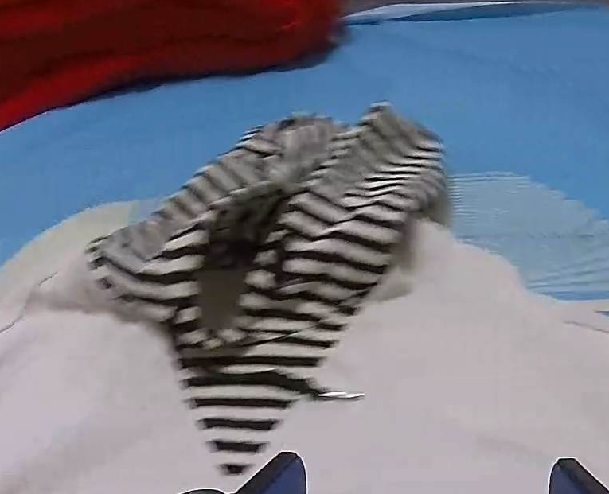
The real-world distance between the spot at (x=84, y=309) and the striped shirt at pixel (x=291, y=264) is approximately 175 mm.
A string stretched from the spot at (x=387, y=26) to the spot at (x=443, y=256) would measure 544 mm.
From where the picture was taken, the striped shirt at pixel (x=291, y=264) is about 390 mm away.
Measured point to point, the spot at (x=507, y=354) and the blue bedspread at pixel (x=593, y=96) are 395 mm apart.
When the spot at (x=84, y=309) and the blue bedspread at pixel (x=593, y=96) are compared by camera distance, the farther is the blue bedspread at pixel (x=593, y=96).
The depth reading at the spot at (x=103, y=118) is 756 mm.
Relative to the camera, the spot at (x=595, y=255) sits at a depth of 398 mm.
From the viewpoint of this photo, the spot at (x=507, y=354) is 339 mm away.
